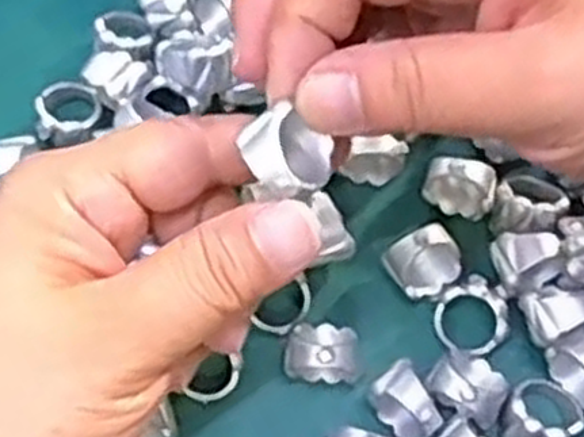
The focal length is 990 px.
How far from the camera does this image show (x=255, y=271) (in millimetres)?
218

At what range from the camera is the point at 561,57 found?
0.201m

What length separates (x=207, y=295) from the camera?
21.5 cm

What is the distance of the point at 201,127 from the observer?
0.231 metres

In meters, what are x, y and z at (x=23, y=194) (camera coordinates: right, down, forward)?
(-0.060, -0.005, 0.216)

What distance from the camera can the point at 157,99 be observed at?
0.316 metres

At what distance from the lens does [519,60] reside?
20.3cm

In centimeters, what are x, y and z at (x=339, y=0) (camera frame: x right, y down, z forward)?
(1.0, -4.8, 21.6)

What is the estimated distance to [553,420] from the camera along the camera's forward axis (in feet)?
0.983

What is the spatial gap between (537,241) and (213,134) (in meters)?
0.116

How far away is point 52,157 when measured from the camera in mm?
222

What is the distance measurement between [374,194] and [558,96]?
0.121 meters

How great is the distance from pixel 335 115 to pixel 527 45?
44 millimetres

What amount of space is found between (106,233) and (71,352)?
3.1cm

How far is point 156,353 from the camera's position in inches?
8.32

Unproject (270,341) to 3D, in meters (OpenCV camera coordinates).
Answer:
(-0.007, 0.037, 0.301)
